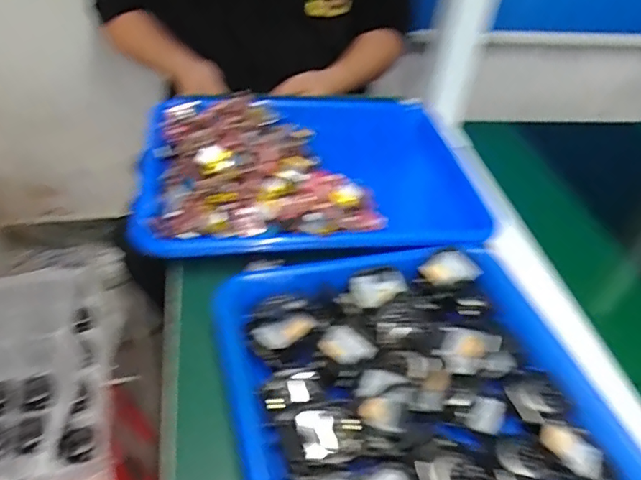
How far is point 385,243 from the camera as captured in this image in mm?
458

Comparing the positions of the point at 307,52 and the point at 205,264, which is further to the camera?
the point at 307,52

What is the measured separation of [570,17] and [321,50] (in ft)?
1.727

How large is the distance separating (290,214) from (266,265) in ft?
0.199

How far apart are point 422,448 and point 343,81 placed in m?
0.671

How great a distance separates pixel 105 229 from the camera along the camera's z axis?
4.682ft

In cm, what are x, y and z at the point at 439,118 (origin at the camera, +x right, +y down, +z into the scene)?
(14.4, -14.7, 63.9)

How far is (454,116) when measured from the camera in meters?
0.644

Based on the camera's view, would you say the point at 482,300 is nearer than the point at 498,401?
No

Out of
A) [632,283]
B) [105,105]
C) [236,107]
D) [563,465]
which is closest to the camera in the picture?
[563,465]

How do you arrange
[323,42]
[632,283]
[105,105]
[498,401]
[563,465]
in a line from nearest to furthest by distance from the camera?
[563,465]
[498,401]
[632,283]
[323,42]
[105,105]

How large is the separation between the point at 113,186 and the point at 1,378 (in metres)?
0.755

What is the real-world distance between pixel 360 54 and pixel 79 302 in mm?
591

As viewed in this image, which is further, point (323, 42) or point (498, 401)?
point (323, 42)

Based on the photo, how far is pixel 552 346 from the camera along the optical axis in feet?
1.360

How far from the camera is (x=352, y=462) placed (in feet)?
1.058

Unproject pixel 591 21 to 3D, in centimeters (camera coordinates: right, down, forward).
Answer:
(56.6, -45.8, 110.4)

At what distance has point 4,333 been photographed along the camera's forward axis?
0.710 meters

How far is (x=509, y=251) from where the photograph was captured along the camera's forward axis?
0.481m

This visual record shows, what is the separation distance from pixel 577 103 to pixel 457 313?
3.660ft

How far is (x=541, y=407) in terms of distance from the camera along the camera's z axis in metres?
0.362

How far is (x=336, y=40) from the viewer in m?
1.013

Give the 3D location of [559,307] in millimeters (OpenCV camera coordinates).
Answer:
(210, 59, 464)
